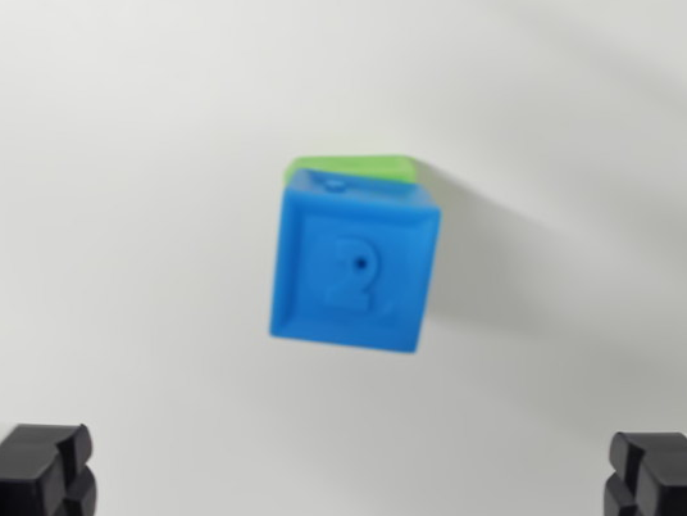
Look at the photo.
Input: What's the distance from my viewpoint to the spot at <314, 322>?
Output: 225 millimetres or so.
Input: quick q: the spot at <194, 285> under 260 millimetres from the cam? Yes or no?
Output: no
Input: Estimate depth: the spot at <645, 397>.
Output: Maybe 335 millimetres.
